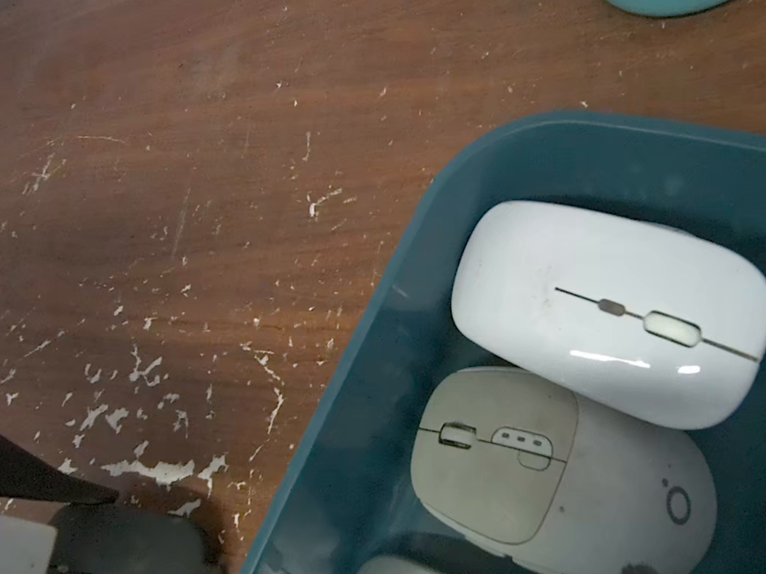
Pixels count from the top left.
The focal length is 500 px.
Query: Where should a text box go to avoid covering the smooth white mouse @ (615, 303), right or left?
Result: left
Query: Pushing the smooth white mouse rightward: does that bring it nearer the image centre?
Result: no
